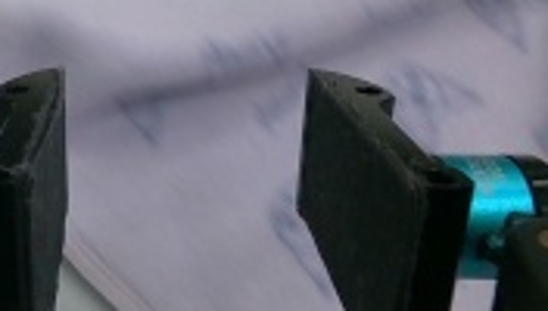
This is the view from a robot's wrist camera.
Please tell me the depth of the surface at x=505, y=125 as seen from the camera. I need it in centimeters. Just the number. 21.3
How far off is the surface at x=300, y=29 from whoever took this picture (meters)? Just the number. 0.218
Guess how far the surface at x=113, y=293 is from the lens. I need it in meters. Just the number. 0.167
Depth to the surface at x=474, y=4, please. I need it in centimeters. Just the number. 23.5
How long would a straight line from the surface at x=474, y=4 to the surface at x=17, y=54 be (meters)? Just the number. 0.148
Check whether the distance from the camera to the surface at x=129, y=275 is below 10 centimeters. no
